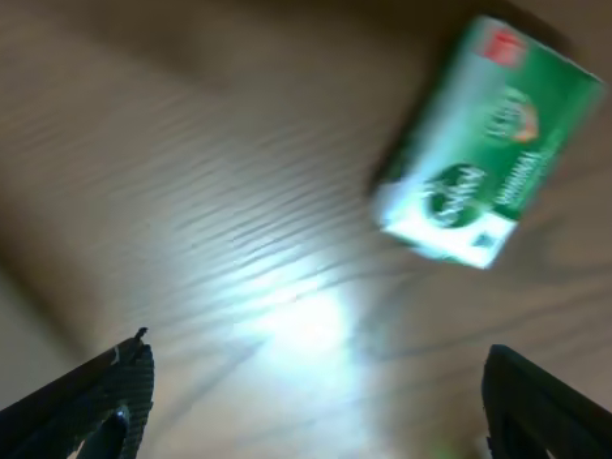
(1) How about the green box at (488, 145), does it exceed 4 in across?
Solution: no
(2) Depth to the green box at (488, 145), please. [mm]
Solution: 162 mm
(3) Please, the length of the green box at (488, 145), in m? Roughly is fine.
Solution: 0.09 m
